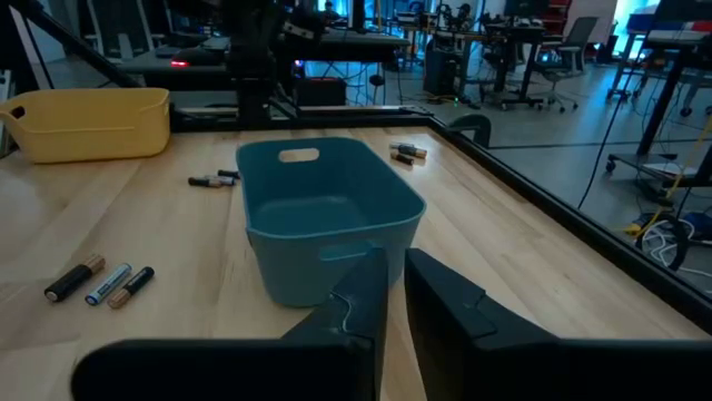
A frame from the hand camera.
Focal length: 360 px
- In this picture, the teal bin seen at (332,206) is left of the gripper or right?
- left
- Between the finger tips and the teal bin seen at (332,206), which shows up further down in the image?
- the finger tips
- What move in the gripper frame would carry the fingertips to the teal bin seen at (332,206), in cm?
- left by 4.5 cm, then down by 10.3 cm, then forward by 31.2 cm
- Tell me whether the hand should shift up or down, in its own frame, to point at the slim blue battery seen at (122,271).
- down
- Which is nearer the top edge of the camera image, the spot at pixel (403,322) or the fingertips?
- the fingertips
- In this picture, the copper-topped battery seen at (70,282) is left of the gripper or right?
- left
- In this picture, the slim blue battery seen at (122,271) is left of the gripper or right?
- left
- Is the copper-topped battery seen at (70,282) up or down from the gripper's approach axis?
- down
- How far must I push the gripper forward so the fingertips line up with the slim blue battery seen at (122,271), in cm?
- 17.7 cm
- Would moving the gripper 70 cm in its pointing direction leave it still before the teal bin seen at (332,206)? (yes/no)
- no
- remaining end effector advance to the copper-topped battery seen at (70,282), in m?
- 0.158 m
